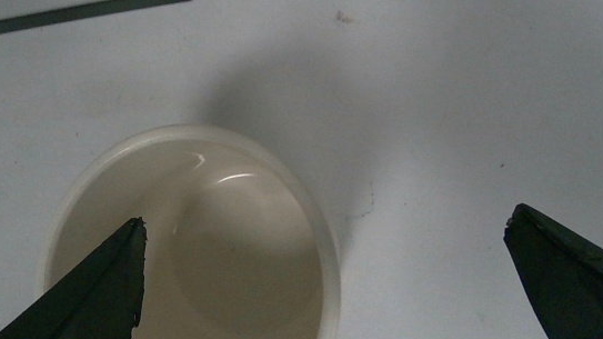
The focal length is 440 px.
Q1. The cup near (242, 299), left of the hand or right of it?
A1. left

Q2. Determine the vertical component, in the gripper camera image, of the cup near (242, 299)'s offset from the gripper's pointing line. Report lengths in centimeters. Count down as positive.
A2. 10.8

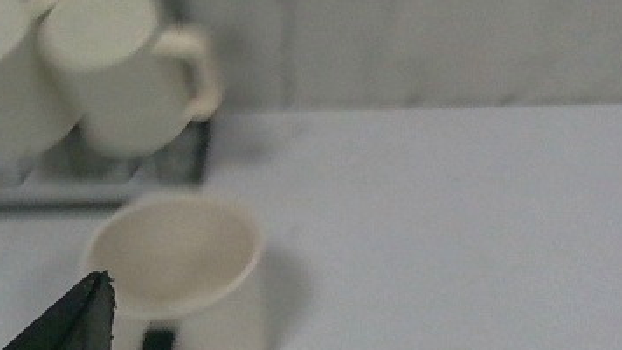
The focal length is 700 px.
Q3. The cup near (180, 254), left of the hand or right of it?
A3. left

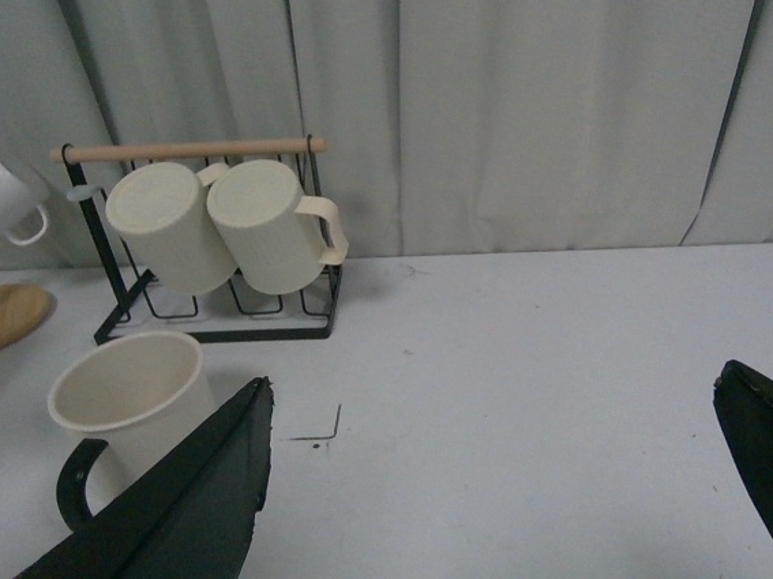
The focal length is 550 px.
Q4. The cup near (137, 394), left of the hand or right of it?
A4. left

